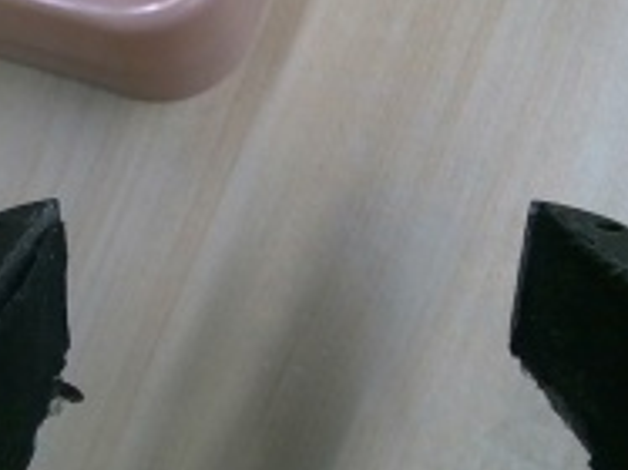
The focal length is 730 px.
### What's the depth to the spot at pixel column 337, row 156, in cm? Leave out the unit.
15.4

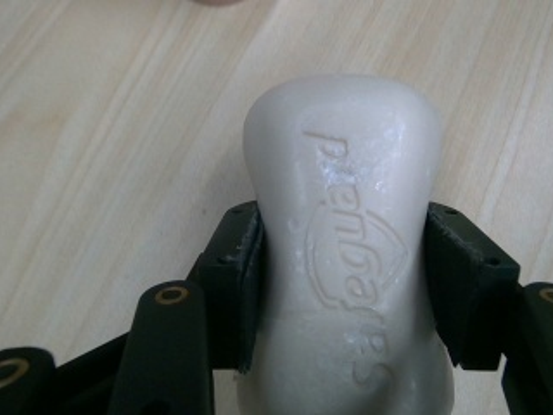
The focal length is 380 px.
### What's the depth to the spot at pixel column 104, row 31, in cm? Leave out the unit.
15.4

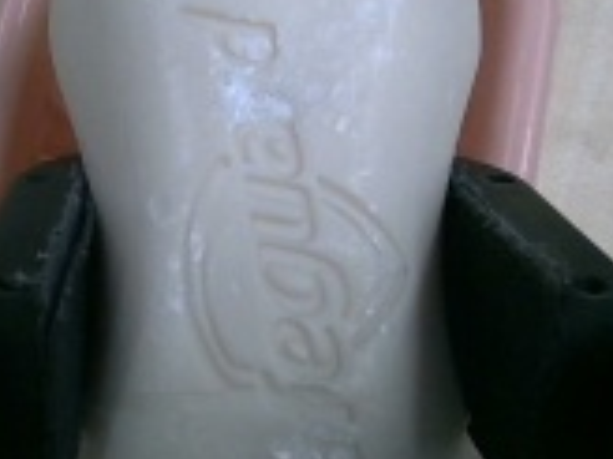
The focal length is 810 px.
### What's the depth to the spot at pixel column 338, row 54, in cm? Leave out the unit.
7.4

